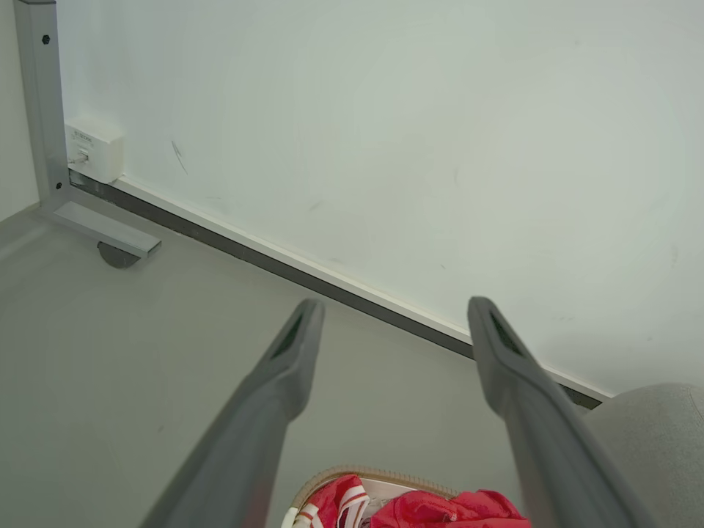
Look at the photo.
nearer item, the basket @ (366, 474) vs the spot at (296, 77): The basket @ (366, 474).
estimated depth of the spot at (540, 71): 50.0cm.
depth of the clothing @ (432, 509): 40.5cm.
